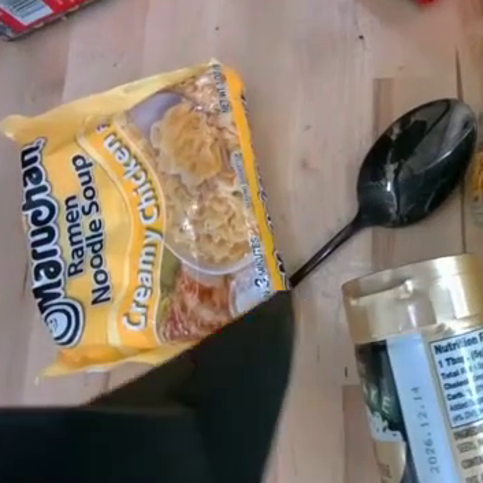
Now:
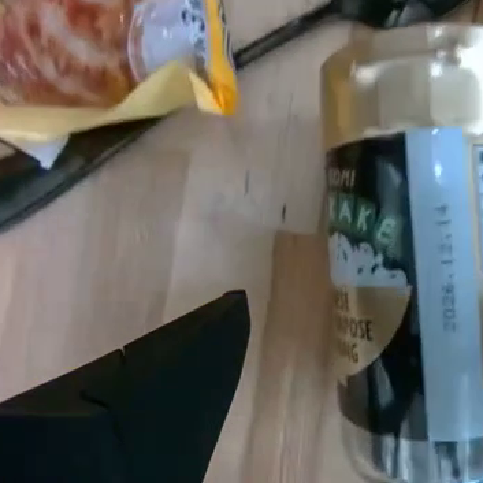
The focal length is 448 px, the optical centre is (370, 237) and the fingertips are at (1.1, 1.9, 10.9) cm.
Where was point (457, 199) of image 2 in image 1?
[423, 381]
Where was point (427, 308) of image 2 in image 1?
[418, 457]
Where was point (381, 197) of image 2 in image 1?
[381, 382]
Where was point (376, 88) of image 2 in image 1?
[366, 312]
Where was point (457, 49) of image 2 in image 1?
[407, 284]
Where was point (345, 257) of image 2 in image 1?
[370, 420]
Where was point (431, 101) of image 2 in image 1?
[397, 320]
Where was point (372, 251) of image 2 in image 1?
[381, 417]
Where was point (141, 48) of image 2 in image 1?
[236, 306]
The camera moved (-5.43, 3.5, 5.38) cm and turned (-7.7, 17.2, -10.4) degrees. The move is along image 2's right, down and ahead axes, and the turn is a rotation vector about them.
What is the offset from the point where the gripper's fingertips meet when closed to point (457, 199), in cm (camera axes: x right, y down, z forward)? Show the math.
Match in image 1: (423, 381)
Lens distortion: small
Corrected for the turn = (423, 381) rotated by (7.7, -17.2, 10.4) degrees = (267, 314)
Parallax in x = 267 - 457 = -190 px
Pixels from centre = 267 - 370 = -103 px
Depth = (focal length * move right - pixels from centre * move ahead) / parallax = (448 * (-5.43) - (-103) * 5.38) / (-190) = (-2432.64 - (-554.14)) / (-190) = -1878.5 / (-190) = 9.9 cm
Right of the camera = (x - centre x) * depth / focal length = (457 - 370) * 9.9 / 448 = 1.9 cm
Down from the camera = (y - centre y) * depth / focal length = (199 - 237) * 9.9 / 448 = -0.8 cm
From the fingertips = (right, down, depth) - fingertips = (1.9, -0.8, 9.9) - (1.1, 1.9, 10.9) = (0.8, -2.7, -1.0) cm
Would closing now pinch that exact spot? no
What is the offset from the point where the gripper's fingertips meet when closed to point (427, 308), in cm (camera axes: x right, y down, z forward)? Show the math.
Match in image 1: (418, 457)
Lens distortion: small
Corrected for the turn = (418, 457) rotated by (7.7, -17.2, 10.4) degrees = (249, 384)
Parallax in x = 249 - 427 = -178 px
Pixels from centre = 249 - 370 = -121 px
Depth = (focal length * move right - pixels from centre * move ahead) / parallax = (448 * (-5.43) - (-121) * 5.38) / (-178) = (-2432.64 - (-650.98)) / (-178) = -1781.66 / (-178) = 10.0 cm
Right of the camera = (x - centre x) * depth / focal length = (427 - 370) * 10.0 / 448 = 1.3 cm
Down from the camera = (y - centre y) * depth / focal length = (308 - 237) * 10.0 / 448 = 1.6 cm
From the fingertips = (right, down, depth) - fingertips = (1.3, 1.6, 10.0) - (1.1, 1.9, 10.9) = (0.2, -0.3, -0.9) cm
Would closing now pinch that exact spot? yes
